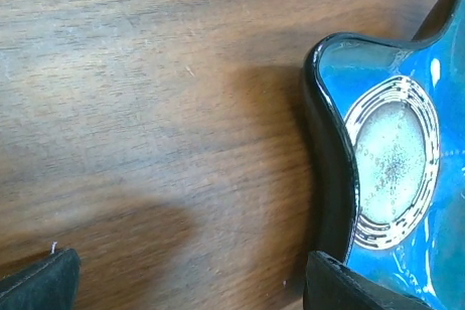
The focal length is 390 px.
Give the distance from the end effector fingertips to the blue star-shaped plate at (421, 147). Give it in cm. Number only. 18.5
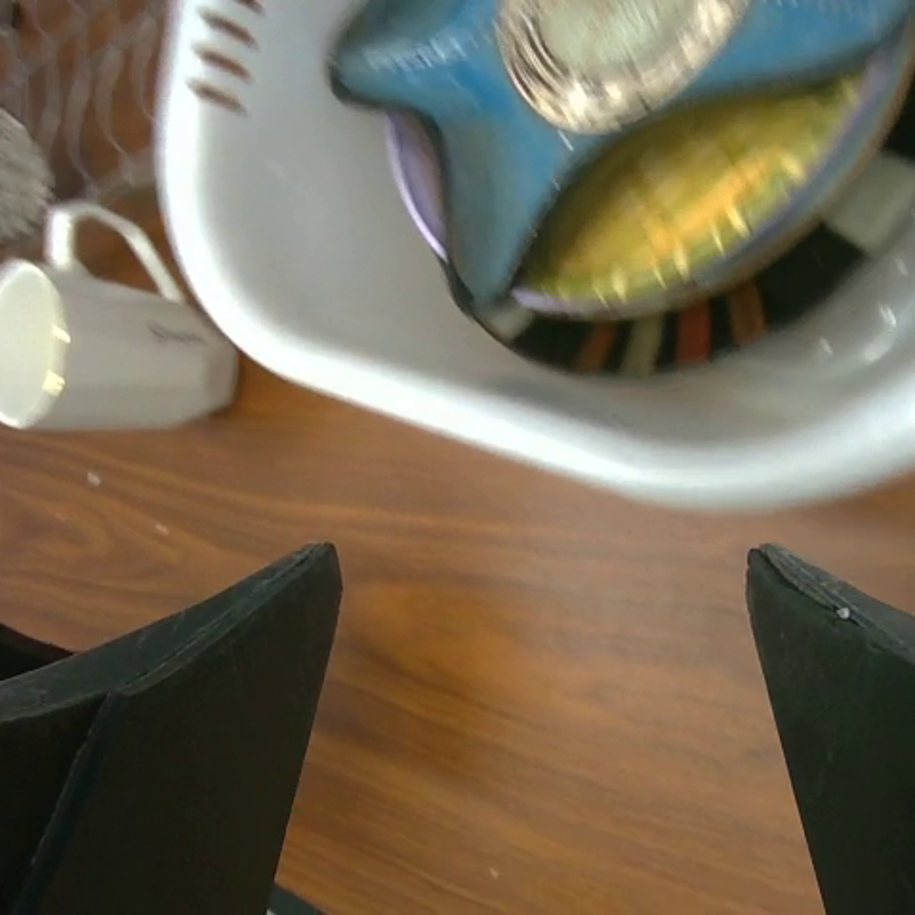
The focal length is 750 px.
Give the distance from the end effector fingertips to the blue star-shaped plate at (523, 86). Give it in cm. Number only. 18.2
